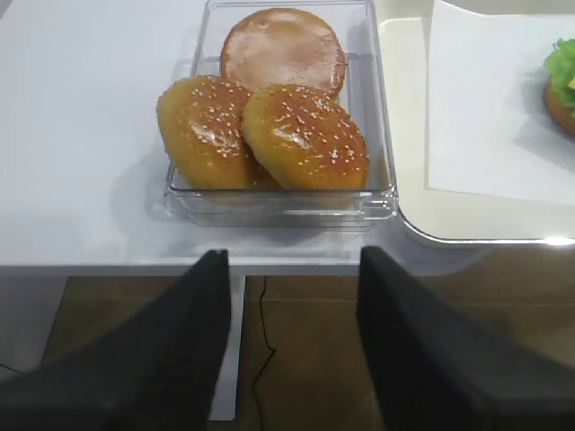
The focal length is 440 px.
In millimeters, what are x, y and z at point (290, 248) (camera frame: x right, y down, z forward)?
(1, 34, 288)

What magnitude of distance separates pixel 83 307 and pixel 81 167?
38.73 inches

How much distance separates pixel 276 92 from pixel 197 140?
0.06 m

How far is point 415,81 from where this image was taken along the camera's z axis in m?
0.36

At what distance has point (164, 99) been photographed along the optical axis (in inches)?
10.53

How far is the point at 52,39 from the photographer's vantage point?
0.42 m

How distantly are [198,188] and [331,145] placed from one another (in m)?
0.08

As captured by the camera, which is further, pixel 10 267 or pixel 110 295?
pixel 110 295

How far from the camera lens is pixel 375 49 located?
13.12 inches

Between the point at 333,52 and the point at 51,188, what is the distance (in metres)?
0.23

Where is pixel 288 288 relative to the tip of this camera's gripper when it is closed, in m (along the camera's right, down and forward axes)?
(0.000, 0.215, 1.039)

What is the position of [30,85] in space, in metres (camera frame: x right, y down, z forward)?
(-0.225, -0.097, 0.388)

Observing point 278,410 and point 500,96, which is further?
point 278,410

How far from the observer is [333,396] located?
101.7cm

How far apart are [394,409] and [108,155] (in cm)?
30.6

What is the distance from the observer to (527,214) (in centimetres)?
28.9

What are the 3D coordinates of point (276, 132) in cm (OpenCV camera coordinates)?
(-0.7, -3.7, 25.2)

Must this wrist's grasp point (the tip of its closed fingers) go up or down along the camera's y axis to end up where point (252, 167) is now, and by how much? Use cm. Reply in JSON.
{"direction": "up", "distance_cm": 4.5}

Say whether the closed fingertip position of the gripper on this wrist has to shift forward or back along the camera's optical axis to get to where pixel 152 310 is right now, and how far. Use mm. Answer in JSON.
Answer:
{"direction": "back", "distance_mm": 36}

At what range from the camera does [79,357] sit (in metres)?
0.07

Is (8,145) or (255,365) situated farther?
(255,365)

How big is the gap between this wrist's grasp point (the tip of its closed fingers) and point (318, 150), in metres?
0.15

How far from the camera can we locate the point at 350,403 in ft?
3.30

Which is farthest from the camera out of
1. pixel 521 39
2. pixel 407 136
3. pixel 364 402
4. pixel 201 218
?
pixel 364 402

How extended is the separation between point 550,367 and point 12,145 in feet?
1.28

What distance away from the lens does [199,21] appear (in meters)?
0.43

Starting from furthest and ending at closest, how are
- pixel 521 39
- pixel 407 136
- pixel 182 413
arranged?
pixel 521 39 → pixel 407 136 → pixel 182 413
